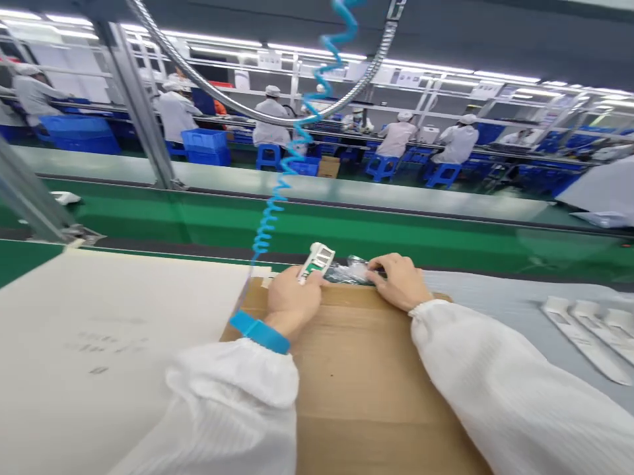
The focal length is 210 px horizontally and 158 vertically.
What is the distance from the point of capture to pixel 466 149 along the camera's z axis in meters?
3.013

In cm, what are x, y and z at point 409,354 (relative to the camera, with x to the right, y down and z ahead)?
(12.0, 20.2, 27.6)

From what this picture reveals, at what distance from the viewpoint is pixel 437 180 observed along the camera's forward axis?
3525 mm

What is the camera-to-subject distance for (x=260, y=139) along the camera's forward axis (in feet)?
10.113

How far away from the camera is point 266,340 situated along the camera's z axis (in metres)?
0.206

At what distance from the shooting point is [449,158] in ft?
10.878

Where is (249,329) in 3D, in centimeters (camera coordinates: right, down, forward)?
(-7.0, 12.7, 21.3)

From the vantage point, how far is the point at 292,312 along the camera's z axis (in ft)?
0.748

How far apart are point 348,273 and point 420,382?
210 millimetres

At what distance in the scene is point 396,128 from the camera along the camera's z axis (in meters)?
2.978

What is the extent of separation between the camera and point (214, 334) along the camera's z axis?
0.269 m

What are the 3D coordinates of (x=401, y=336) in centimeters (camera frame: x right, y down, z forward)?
(11.8, 18.4, 29.6)

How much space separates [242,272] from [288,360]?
209 mm

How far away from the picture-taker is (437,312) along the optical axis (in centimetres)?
26.6
